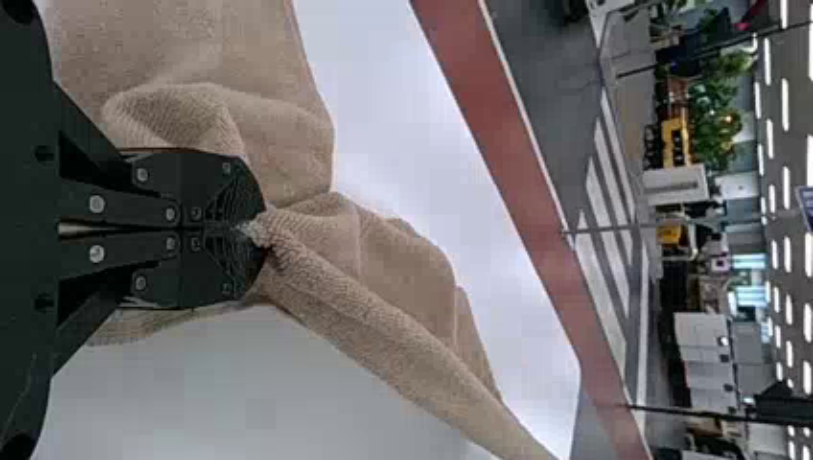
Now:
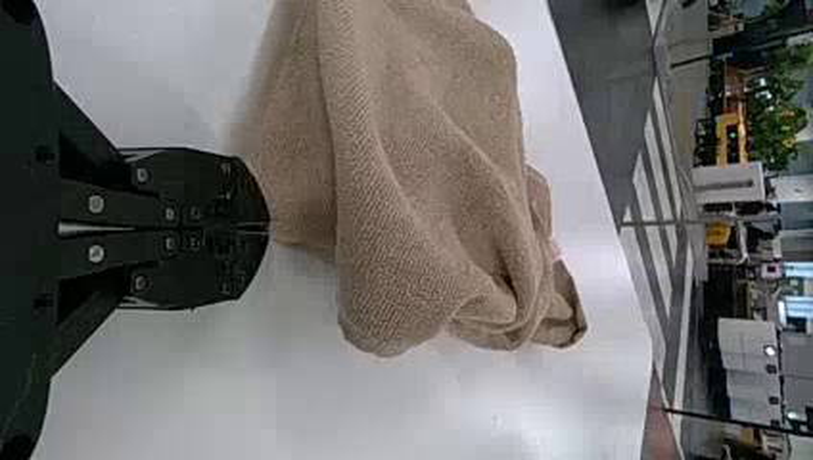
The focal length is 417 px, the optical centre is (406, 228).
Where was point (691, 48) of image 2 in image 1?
[635, 59]
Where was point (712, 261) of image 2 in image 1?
[665, 259]
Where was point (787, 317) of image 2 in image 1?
[737, 306]
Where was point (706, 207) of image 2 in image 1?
[657, 209]
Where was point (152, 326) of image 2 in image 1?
out of view
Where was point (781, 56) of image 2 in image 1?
[715, 65]
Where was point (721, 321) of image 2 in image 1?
[677, 315]
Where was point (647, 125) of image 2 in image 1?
[596, 132]
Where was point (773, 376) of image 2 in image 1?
[727, 365]
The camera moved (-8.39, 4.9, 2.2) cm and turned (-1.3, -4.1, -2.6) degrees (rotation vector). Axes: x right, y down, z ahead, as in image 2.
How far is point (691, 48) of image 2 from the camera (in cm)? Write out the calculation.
In image 1: (635, 59)
Lens distortion: small
Corrected for the turn = (635, 59) rotated by (1.3, 4.1, 2.6) degrees = (686, 52)
Disparity in x = 686 - 691 = -5 px, too small to triangulate
Estimated depth ~ 675.2 cm
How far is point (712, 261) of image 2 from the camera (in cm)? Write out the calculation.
In image 1: (665, 259)
Lens distortion: small
Corrected for the turn = (665, 259) rotated by (1.3, 4.1, 2.6) degrees = (706, 264)
Disparity in x = 706 - 712 = -6 px, too small to triangulate
Estimated depth ~ 747.0 cm
